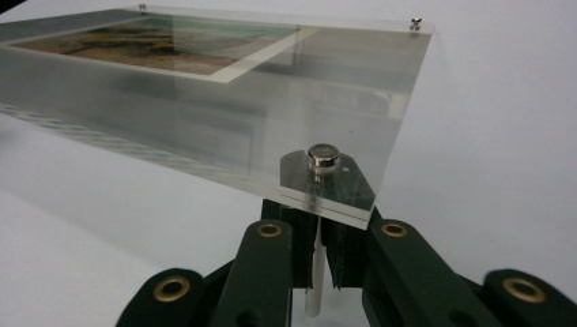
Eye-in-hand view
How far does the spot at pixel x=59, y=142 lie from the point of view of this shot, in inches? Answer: 8.5 inches
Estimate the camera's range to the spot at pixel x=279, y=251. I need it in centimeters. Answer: 6.5 centimeters
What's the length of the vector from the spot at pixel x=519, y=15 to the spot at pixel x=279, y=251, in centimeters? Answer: 29.5 centimeters
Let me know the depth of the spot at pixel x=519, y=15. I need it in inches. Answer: 9.5 inches
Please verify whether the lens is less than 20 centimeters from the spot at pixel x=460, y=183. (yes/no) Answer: yes
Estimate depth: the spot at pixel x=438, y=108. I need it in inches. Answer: 7.3 inches
